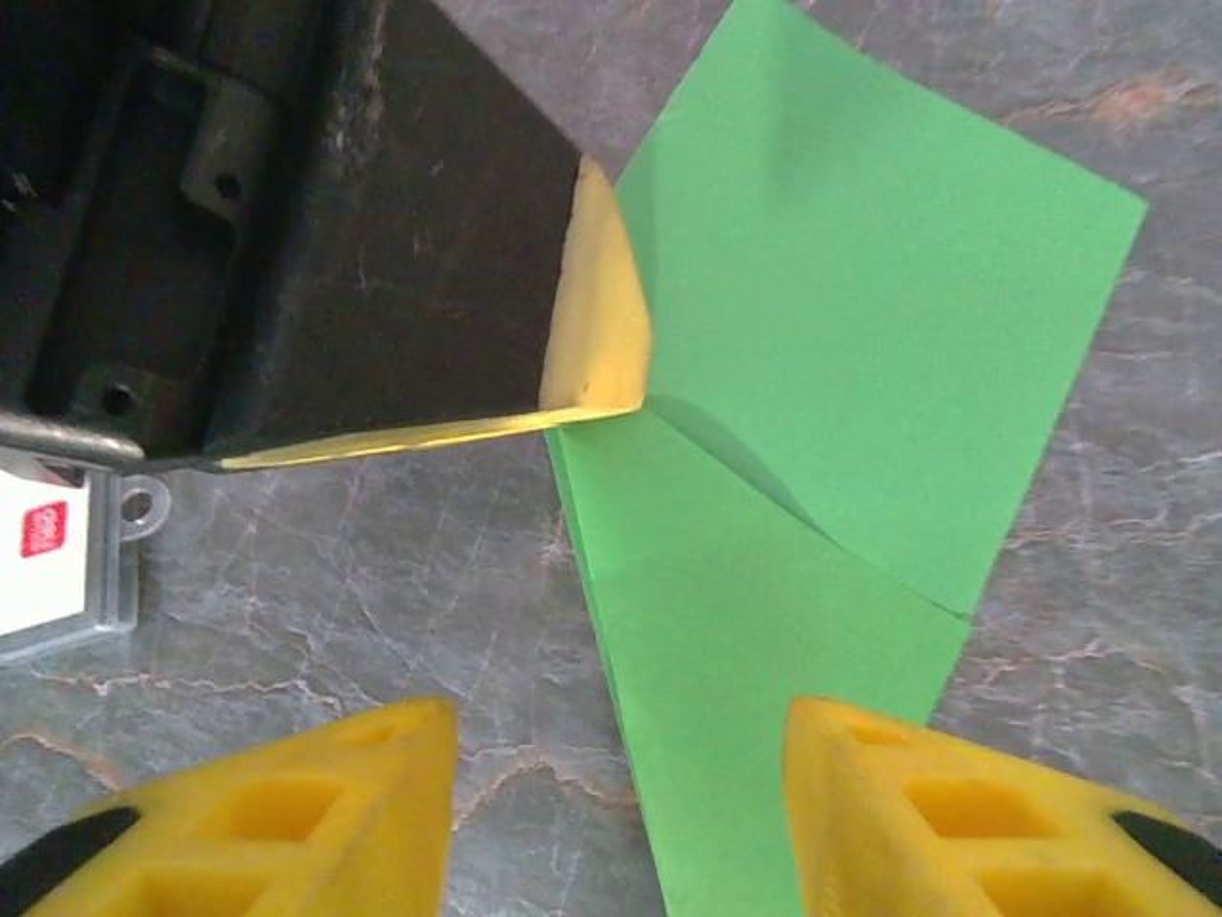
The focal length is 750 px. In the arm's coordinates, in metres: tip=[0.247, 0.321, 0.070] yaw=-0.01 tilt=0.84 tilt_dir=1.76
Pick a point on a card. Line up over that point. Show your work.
Card: at (48, 554)
Spot straight below the gripper: (679, 734)
Gap right in the image ≈ -0.141 m
Gap up in the image ≈ 0.038 m
Image right, in the arm's axes = (cos(yaw), sin(yaw)) = (cos(-0.01), sin(-0.01)) = (1.000, -0.010)
Image up, in the arm's axes = (-sin(yaw), cos(yaw)) = (0.010, 1.000)
Move = gap right · image right + gap up · image up = -0.141 · (1.000, -0.010) + 0.038 · (0.010, 1.000) = (-0.141, 0.039) m
Goal = tip + move = (0.247, 0.321) + (-0.141, 0.039) = (0.106, 0.360) m
Length of the move = √((-0.141)² + 0.039²) = 0.146 m
Already lined up (within 0.02 m)? 0.146 ≥ 0.02, so no
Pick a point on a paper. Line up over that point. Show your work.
Paper: at (860, 344)
Spot straight below the gripper: (679, 734)
Gap right in the image ≈ 0.041 m
Gap up in the image ≈ 0.077 m
Image right, in the arm's axes = (cos(yaw), sin(yaw)) = (cos(-0.01), sin(-0.01)) = (1.000, -0.010)
Image up, in the arm's axes = (-sin(yaw), cos(yaw)) = (0.010, 1.000)
Move = gap right · image right + gap up · image up = 0.041 · (1.000, -0.010) + 0.077 · (0.010, 1.000) = (0.042, 0.077) m
Goal = tip + move = (0.247, 0.321) + (0.042, 0.077) = (0.289, 0.398) m
Length of the move = √(0.042² + 0.077²) = 0.088 m
Already lined up (within 0.02 m)? 0.088 ≥ 0.02, so no
